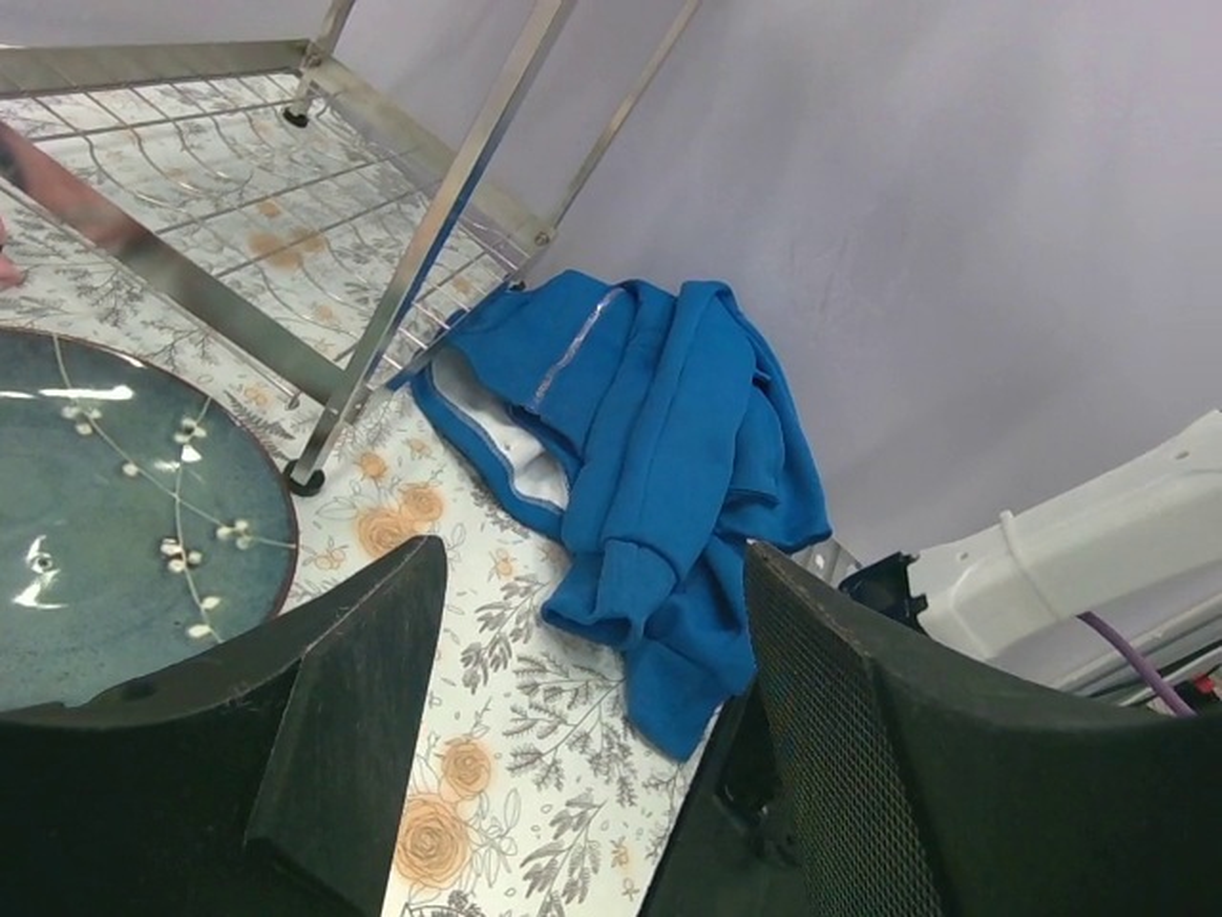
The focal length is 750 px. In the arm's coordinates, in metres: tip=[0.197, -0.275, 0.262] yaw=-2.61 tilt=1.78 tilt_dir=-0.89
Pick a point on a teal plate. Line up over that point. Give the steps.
Teal plate: pixel (149, 524)
Going straight down, the gripper lands: below the image
Offset right in the image ≈ -0.103 m
Offset up in the image ≈ 0.157 m
Image right, in the arm's axes = (cos(yaw), sin(yaw)) = (cos(-2.61), sin(-2.61)) = (-0.862, -0.507)
Image up, in the arm's axes = (-sin(yaw), cos(yaw)) = (0.507, -0.862)
Move = offset right * image right + offset up * image up = -0.103 * (-0.862, -0.507) + 0.157 * (0.507, -0.862) = (0.168, -0.083) m
Goal = tip + move = (0.197, -0.275) + (0.168, -0.083) = (0.365, -0.358) m
Length of the move = sqrt(0.168^2 + (-0.083)^2) = 0.187 m
Lined up to begin with (within 0.02 m)? 0.187 >= 0.02, so no
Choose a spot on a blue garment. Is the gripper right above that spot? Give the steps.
Blue garment: pixel (652, 396)
Going straight down, the gripper lands: below the image
Offset right in the image ≈ 0.144 m
Offset up in the image ≈ 0.390 m
Image right, in the arm's axes = (cos(yaw), sin(yaw)) = (cos(-2.61), sin(-2.61)) = (-0.862, -0.507)
Image up, in the arm's axes = (-sin(yaw), cos(yaw)) = (0.507, -0.862)
Move = offset right * image right + offset up * image up = 0.144 * (-0.862, -0.507) + 0.390 * (0.507, -0.862) = (0.074, -0.409) m
Goal = tip + move = (0.197, -0.275) + (0.074, -0.409) = (0.271, -0.684) m
Length of the move = sqrt(0.074^2 + (-0.409)^2) = 0.416 m
Lined up (within 0.02 m)? 0.416 >= 0.02, so no
